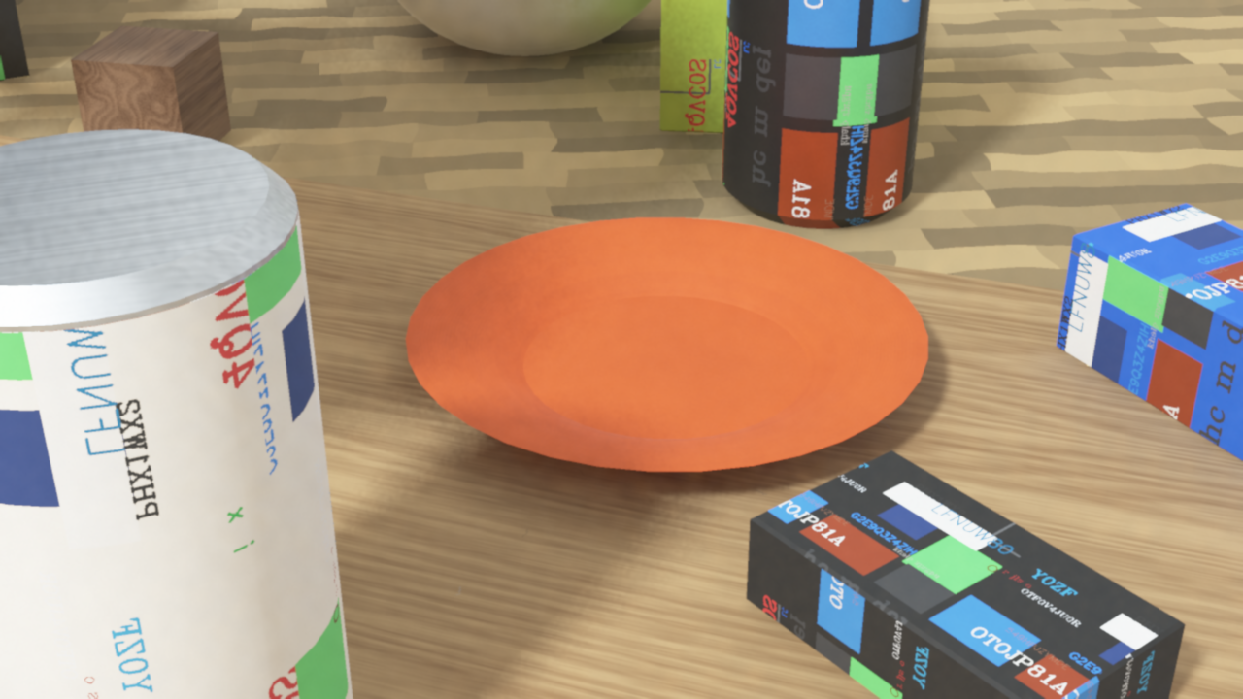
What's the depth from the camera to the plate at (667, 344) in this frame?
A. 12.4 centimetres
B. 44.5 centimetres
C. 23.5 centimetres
B.

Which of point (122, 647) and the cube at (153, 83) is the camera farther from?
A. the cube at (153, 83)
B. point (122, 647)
A.

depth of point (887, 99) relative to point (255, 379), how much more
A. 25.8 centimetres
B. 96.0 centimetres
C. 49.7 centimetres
A.

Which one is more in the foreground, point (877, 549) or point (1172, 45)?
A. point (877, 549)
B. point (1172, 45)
A.

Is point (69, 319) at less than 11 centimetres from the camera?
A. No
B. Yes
A.

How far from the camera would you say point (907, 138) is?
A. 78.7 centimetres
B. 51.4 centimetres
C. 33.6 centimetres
B.

